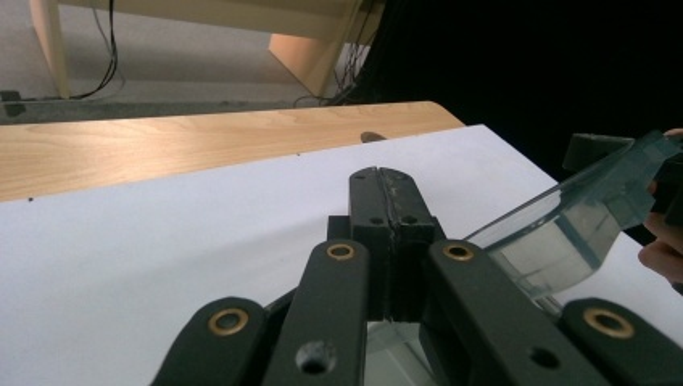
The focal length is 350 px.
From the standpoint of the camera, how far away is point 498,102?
108.4 cm

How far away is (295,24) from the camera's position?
157.3 cm

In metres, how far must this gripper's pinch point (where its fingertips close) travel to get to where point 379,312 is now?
0.035

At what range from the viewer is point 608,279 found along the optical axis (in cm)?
38.4

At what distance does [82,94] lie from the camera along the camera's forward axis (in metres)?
1.311

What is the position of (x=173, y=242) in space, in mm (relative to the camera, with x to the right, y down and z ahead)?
(-107, 32, 224)

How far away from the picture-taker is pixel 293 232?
0.268m

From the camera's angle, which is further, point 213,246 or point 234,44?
point 234,44

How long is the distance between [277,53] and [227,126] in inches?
76.75

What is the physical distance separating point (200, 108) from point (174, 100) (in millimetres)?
111

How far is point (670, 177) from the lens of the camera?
221 millimetres

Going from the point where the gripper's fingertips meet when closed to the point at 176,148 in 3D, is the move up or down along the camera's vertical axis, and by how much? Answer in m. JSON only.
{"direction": "up", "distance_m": 0.046}

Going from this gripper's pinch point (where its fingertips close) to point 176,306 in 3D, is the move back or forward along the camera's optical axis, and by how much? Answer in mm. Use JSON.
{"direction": "forward", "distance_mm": 83}

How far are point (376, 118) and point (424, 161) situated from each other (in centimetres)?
12.3

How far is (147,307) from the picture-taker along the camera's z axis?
0.620 ft

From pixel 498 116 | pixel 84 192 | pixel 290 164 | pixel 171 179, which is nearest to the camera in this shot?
pixel 84 192

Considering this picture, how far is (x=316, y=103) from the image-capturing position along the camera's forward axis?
1903 millimetres

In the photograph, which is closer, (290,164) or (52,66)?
(290,164)

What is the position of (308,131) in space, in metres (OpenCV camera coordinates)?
(-0.037, -0.074, 0.420)

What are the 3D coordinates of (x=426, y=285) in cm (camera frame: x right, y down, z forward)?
(2.0, 2.1, 8.0)

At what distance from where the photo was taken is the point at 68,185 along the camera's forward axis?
0.248 metres

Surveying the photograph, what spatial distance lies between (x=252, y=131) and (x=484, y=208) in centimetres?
27.4

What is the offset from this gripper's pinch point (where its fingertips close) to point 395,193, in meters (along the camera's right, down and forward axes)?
(0.006, -0.006, -0.010)

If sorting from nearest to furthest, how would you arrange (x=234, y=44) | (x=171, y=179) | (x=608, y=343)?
(x=608, y=343) < (x=171, y=179) < (x=234, y=44)

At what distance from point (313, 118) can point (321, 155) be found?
108 millimetres

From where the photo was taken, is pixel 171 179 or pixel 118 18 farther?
pixel 118 18

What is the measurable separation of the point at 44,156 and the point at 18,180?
2.8 cm
